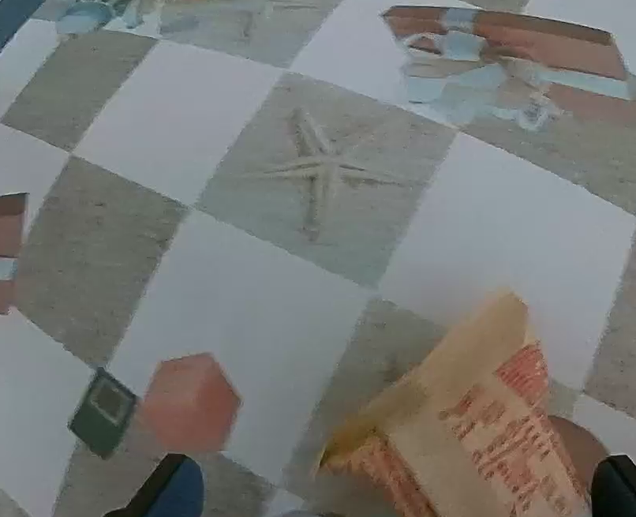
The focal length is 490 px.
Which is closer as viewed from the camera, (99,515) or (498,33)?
(99,515)

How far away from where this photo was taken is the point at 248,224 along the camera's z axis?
15.1 cm

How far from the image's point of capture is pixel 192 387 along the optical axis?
137 millimetres

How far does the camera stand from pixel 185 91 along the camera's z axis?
0.17 meters

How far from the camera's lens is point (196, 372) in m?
0.14

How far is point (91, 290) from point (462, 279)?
0.12 metres

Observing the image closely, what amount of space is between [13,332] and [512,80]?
0.664 feet

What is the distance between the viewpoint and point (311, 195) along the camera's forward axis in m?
0.15

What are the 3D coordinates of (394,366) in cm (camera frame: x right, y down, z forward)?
(2.1, 3.0, 13.0)

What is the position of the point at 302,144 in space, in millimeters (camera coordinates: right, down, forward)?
(-6, -38, 158)

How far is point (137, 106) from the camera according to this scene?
0.18 m

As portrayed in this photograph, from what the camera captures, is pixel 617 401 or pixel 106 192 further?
pixel 106 192

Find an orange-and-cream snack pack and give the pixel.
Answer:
[499,508]

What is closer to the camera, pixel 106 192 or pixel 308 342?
pixel 308 342

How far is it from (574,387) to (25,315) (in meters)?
0.19

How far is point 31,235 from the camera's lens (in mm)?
167

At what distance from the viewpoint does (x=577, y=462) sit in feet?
0.37

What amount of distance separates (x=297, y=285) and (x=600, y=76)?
135mm
